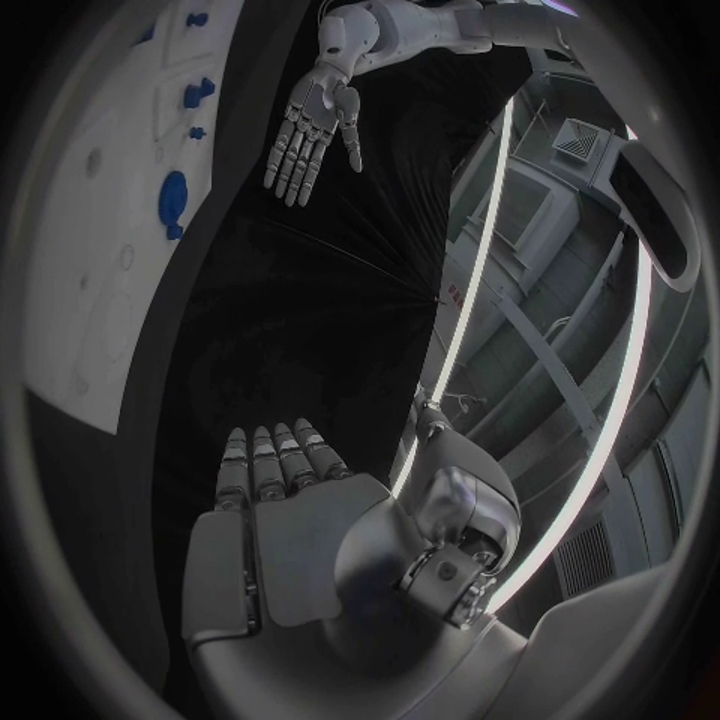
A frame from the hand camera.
Need to know the nearer one: the point at (396, 206) or the point at (183, 269).
a. the point at (396, 206)
b. the point at (183, 269)
=> b
Find which of the point at (372, 206) and the point at (192, 243) lies farther from the camera.
a. the point at (372, 206)
b. the point at (192, 243)
=> a
camera to the point at (399, 180) distance pls
a. 56.2cm
b. 162.5cm
c. 276.3cm
d. 95.6cm
=> d
So how far away from us is the point at (215, 164) in this picture?
a. 26.9cm
b. 41.2cm
=> a
What's the distance to the point at (204, 180) from the camera position?
a. 25.9cm
b. 43.7cm
c. 73.9cm
=> a
